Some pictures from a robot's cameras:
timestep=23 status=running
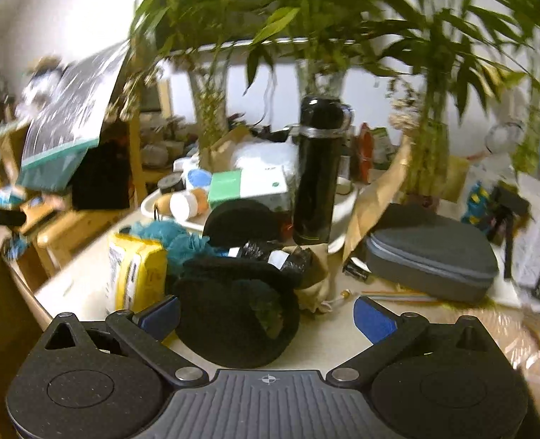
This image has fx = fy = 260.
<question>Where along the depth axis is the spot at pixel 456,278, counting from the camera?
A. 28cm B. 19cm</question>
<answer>A</answer>
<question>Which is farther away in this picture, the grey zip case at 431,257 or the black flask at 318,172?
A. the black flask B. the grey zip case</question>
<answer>A</answer>
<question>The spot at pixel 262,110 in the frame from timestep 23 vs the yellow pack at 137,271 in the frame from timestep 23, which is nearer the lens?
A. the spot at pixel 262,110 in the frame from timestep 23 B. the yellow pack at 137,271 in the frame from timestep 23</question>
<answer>B</answer>
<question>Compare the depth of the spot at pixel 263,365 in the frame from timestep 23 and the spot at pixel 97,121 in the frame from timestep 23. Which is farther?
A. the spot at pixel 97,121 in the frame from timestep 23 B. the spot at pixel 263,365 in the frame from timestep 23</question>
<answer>A</answer>
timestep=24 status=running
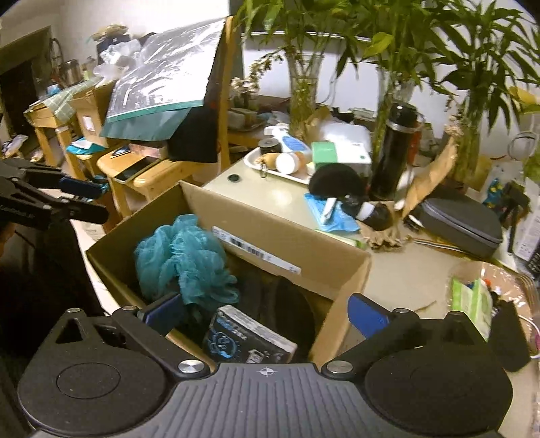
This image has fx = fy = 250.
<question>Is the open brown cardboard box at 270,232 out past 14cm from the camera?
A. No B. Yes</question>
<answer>B</answer>
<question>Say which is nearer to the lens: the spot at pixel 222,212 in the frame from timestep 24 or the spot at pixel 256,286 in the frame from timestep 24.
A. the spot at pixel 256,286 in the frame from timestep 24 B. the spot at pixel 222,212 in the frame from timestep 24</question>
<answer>A</answer>
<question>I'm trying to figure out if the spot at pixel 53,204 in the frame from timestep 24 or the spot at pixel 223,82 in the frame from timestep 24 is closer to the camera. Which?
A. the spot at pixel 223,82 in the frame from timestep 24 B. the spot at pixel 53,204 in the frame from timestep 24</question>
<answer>B</answer>
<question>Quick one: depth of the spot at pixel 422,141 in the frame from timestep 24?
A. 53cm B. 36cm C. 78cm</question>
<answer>C</answer>
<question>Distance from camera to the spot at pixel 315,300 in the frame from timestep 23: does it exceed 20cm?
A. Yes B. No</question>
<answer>A</answer>
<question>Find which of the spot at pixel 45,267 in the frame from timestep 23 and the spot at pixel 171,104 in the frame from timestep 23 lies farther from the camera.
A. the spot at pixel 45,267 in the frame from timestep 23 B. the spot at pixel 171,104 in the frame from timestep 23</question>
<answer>B</answer>
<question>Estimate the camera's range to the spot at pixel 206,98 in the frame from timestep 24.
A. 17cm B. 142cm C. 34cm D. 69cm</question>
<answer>D</answer>
